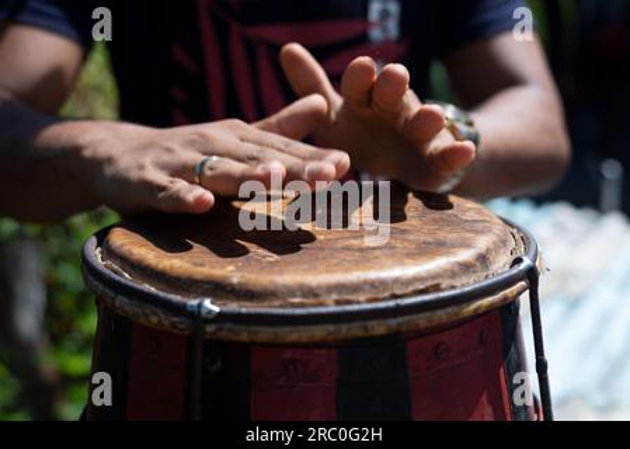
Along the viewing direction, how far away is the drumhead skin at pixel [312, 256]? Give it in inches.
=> 37.0 inches
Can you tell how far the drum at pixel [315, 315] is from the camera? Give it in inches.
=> 34.4 inches
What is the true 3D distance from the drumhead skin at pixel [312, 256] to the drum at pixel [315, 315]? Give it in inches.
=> 3.0 inches
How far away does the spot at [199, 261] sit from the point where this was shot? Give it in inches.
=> 36.8 inches
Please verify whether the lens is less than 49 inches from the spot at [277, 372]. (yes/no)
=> Yes
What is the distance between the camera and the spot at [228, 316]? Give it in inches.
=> 34.7 inches
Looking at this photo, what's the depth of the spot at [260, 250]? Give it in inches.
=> 37.6 inches
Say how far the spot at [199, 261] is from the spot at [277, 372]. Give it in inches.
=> 3.9 inches
